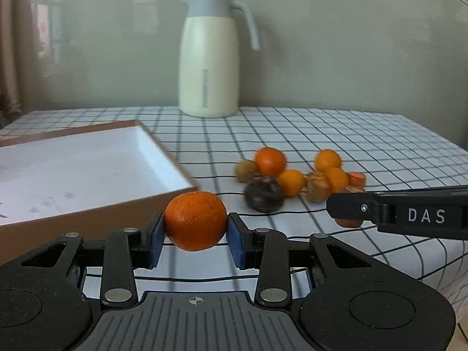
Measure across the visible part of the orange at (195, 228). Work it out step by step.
Real size ~ 3.2 cm
Opposite edges: (192, 191), (198, 250)
Size in pixels = sqrt((198 - 192)**2 + (250 - 191)**2) = 59 px
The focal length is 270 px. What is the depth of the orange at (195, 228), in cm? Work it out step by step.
Depth = focal length * real size / size in pixels = 270 * 3.2 / 59 = 14.6 cm
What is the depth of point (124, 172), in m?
0.331
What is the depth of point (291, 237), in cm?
22.7
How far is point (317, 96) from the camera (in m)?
0.683
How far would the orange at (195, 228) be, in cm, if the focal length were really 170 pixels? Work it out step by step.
Depth = focal length * real size / size in pixels = 170 * 3.2 / 59 = 9.2 cm
